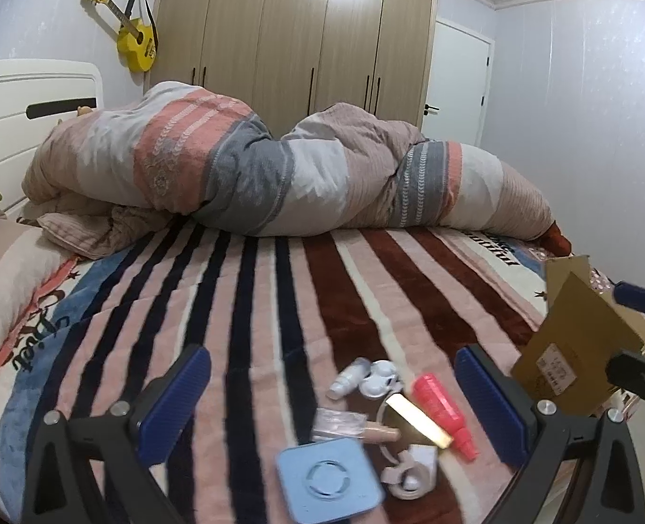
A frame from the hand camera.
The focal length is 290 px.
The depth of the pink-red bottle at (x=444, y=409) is 26.9 centimeters.
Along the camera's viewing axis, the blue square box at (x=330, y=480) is 19.9 centimeters out.
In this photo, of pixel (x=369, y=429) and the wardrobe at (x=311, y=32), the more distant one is the wardrobe at (x=311, y=32).
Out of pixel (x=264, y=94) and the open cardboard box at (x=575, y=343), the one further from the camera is pixel (x=264, y=94).
